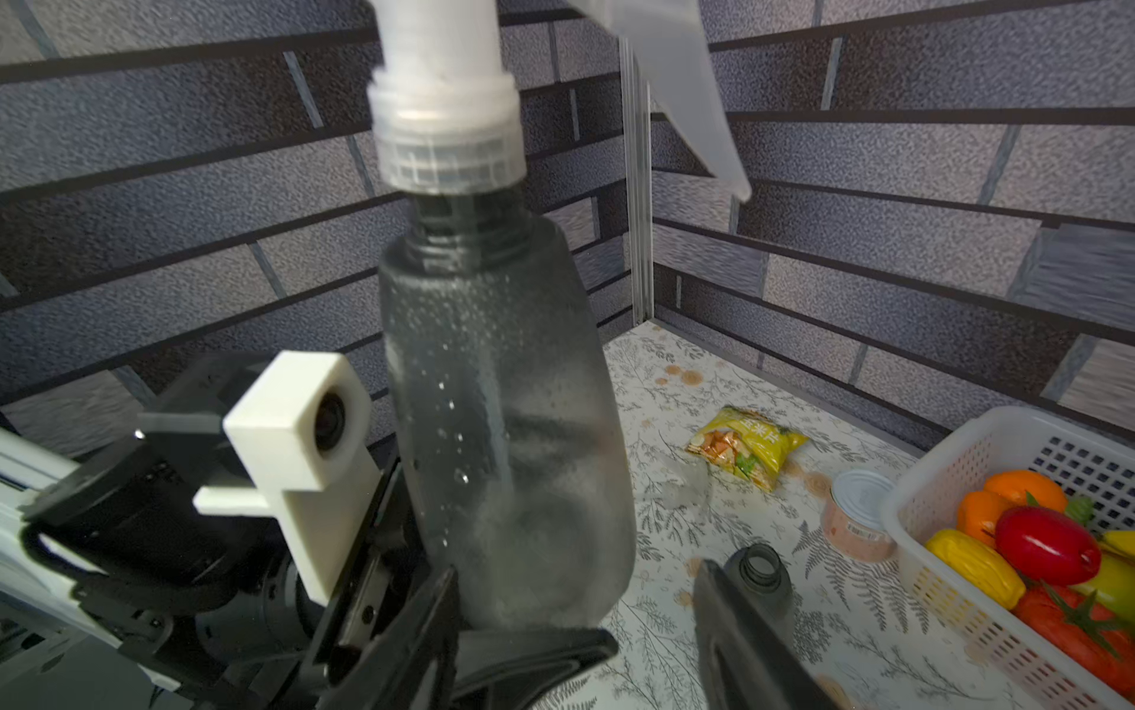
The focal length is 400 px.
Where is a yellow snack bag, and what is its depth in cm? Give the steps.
Location: (742, 442)
Endpoints: (732, 473), (761, 414)
Apparent size = sqrt((761 - 732)^2 + (473 - 414)^2) = 66 px
Physical size: about 9.7 cm
Depth = focal length * physical size / apparent size = 400 * 9.7 / 66 = 58.8 cm
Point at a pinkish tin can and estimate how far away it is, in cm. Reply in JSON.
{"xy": [857, 536], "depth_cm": 43.2}
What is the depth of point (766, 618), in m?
0.08
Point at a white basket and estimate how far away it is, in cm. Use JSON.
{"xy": [1014, 437], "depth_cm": 45.2}
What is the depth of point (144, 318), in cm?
45.7
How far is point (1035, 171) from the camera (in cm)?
39.2
